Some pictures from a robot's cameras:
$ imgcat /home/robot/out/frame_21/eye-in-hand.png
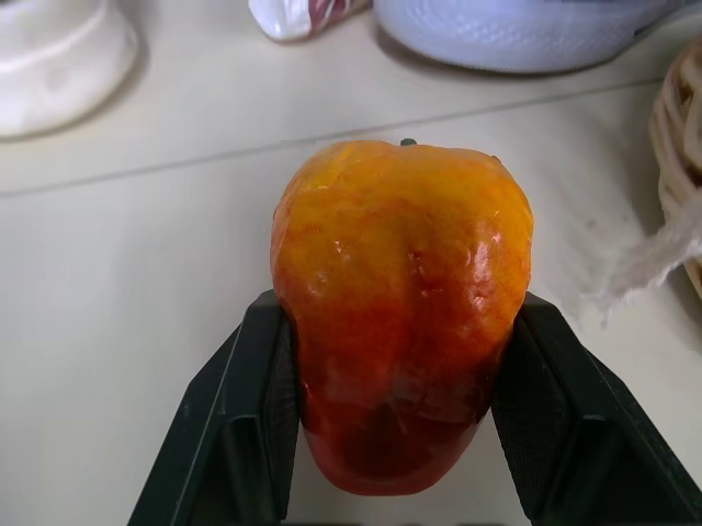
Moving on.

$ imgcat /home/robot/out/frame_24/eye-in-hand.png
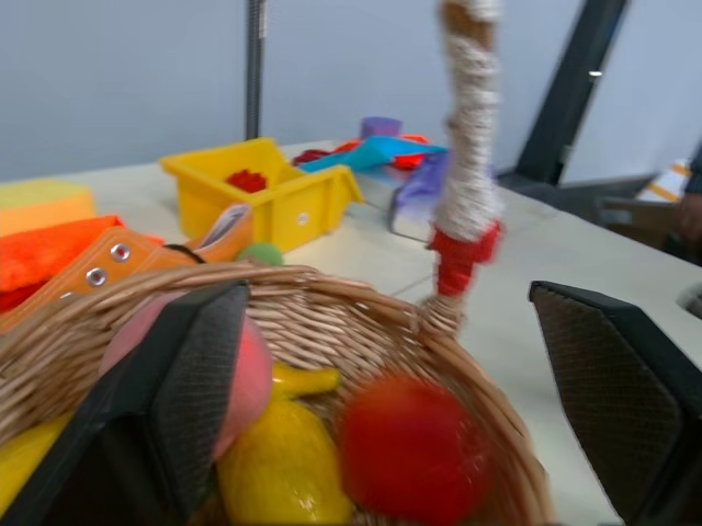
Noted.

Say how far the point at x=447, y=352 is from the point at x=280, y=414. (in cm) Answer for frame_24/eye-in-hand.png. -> Best guess: 7.8 centimetres.
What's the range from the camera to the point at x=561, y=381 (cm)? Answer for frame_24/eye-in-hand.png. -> About 9.0 centimetres.
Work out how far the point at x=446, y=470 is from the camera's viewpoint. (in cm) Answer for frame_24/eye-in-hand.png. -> Around 16.4 centimetres.
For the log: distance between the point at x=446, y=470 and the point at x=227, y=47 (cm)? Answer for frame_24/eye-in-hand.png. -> I get 83.6 centimetres.
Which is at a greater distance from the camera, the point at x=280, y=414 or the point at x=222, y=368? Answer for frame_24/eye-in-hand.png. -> The point at x=280, y=414 is deeper.
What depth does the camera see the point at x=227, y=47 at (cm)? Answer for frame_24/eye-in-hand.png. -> 79.3 centimetres, roughly.
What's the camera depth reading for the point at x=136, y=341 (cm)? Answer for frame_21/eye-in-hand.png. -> About 12.0 centimetres.
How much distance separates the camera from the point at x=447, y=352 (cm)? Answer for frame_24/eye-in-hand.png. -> 18.8 centimetres from the camera.
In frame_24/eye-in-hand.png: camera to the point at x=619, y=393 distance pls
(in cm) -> That's 7.0 centimetres.
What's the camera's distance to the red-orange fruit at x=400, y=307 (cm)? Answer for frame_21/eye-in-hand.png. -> I'd estimate 6.9 centimetres.
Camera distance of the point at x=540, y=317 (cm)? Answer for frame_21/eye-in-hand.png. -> I'd estimate 7.6 centimetres.
